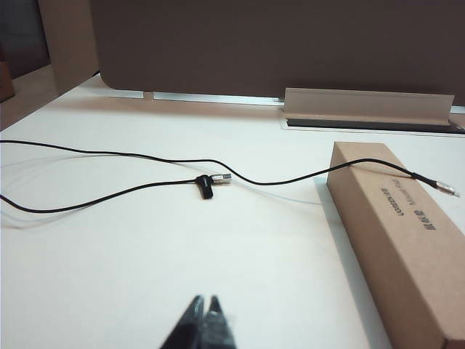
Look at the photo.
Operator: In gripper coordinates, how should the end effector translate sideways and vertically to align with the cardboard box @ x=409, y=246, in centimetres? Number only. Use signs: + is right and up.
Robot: 14.1, -9.5
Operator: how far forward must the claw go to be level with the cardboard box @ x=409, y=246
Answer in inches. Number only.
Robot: 5.4
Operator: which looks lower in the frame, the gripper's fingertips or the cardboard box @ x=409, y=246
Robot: the gripper's fingertips
